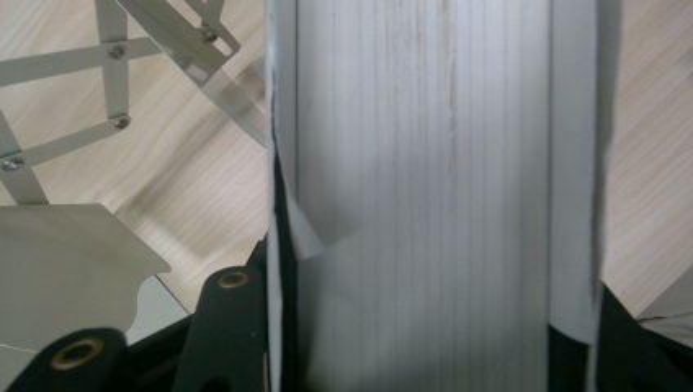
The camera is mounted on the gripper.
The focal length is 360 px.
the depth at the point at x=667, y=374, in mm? It's about 53 millimetres away.
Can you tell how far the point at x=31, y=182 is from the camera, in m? Maybe 0.202 metres.
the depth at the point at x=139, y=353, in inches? It's about 2.5 inches away.
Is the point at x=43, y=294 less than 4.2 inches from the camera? no
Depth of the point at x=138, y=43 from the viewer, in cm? Roughly 18.7 centimetres from the viewpoint.
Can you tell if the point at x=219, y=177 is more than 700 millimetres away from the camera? no
